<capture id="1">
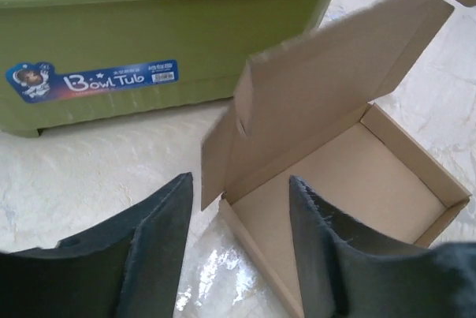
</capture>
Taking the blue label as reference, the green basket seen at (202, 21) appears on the right side in the photo.
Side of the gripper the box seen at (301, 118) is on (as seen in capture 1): right
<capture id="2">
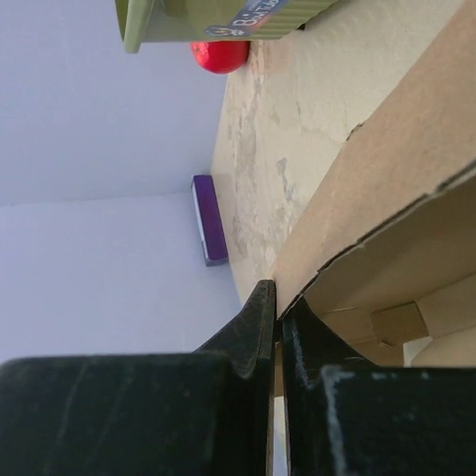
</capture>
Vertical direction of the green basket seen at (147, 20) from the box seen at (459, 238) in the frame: up
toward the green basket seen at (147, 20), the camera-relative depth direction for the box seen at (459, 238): farther
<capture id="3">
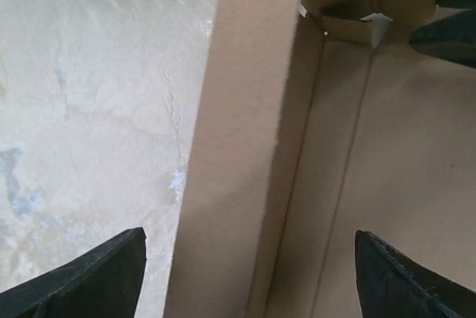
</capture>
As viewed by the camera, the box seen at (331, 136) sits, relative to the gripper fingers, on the right.
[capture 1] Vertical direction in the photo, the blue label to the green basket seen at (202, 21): up.
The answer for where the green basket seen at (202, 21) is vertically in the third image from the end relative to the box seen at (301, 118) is up.
